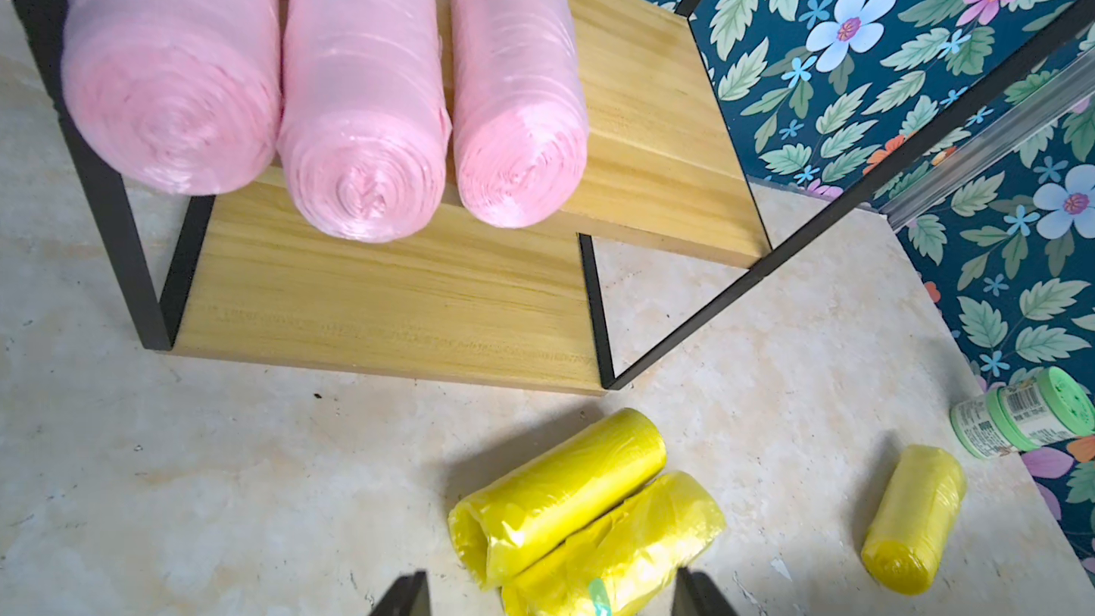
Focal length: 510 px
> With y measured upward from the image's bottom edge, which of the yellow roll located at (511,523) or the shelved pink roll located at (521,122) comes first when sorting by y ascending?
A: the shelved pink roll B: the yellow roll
B
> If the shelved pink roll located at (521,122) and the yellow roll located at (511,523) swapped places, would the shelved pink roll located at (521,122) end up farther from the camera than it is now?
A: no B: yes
B
